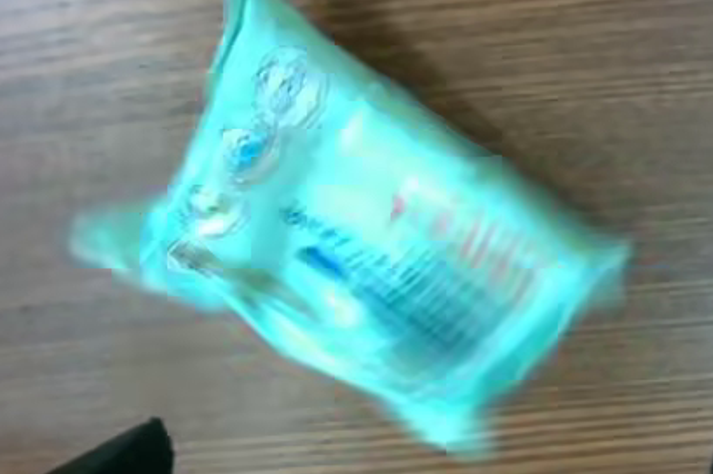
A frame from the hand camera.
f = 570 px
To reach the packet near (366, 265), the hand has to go left.
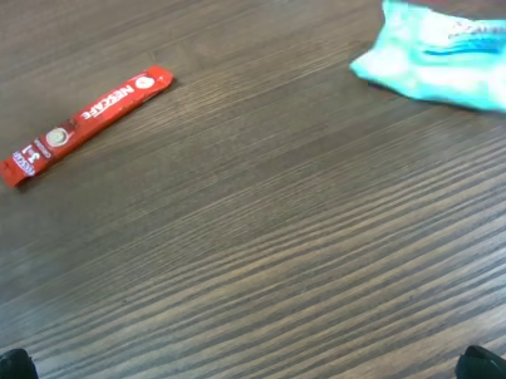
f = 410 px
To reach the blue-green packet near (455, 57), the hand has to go right.
